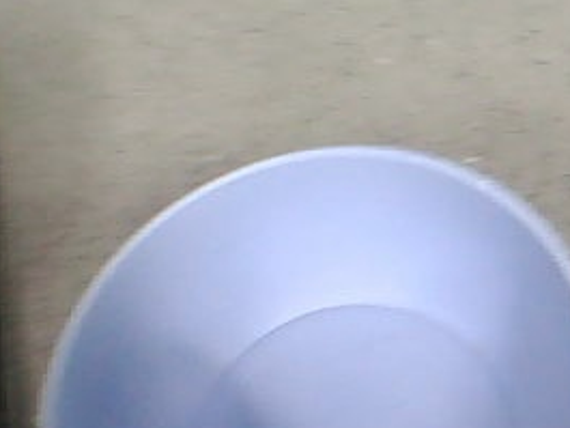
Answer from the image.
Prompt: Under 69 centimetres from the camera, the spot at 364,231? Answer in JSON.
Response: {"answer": true}

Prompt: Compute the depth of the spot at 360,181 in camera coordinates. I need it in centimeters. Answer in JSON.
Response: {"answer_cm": 31.9}

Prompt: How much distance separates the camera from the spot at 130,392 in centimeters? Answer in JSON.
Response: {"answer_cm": 31.5}

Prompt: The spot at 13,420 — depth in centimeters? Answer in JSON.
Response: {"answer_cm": 36.6}

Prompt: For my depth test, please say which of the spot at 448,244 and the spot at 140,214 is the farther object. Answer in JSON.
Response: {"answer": "spot at 140,214"}

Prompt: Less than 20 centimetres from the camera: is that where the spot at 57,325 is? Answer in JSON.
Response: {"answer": false}

